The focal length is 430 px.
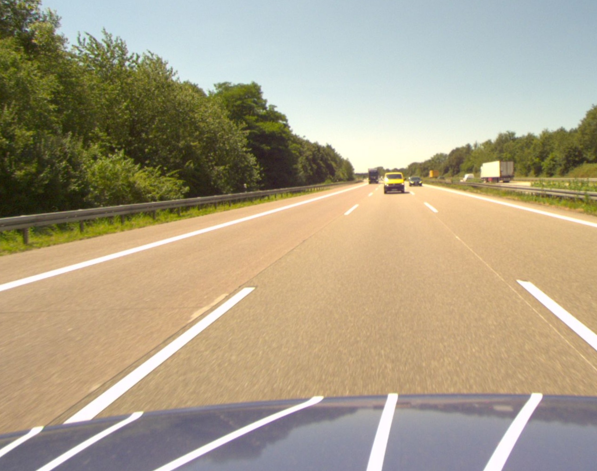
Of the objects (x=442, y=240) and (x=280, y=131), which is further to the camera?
(x=280, y=131)

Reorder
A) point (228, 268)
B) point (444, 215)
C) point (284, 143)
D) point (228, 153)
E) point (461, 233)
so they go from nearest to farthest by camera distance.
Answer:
point (228, 268), point (461, 233), point (444, 215), point (228, 153), point (284, 143)

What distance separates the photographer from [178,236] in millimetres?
14072

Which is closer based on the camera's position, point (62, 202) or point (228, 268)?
point (228, 268)

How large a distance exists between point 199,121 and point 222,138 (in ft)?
7.78

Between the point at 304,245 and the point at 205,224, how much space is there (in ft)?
24.6

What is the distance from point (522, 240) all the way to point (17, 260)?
38.2ft

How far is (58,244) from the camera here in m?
13.8

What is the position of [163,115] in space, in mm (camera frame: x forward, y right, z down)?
(35642, -10064, -9595)

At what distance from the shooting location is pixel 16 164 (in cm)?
1866

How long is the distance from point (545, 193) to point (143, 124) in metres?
27.2

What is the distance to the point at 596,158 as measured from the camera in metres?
61.7

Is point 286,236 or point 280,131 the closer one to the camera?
point 286,236

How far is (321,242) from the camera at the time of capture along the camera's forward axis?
10985 millimetres

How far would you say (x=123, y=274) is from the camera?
8827mm

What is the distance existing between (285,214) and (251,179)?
2192 cm

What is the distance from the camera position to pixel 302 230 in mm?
13838

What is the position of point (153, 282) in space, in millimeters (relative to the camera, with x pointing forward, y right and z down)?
(7947, -2258, 730)

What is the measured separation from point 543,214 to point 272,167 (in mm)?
39159

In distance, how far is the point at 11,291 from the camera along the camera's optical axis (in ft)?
26.8

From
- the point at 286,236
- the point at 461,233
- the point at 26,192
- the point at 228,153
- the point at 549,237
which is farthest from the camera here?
the point at 228,153

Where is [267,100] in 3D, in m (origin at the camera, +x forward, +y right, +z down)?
(52.85, -3.31, -16.68)

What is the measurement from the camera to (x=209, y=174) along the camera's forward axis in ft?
108
